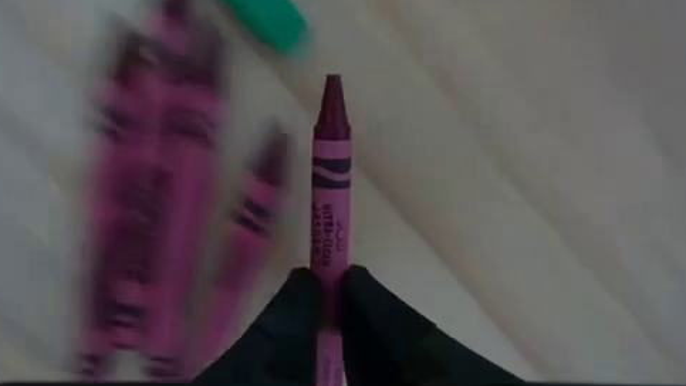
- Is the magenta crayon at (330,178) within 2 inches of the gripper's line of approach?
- Yes
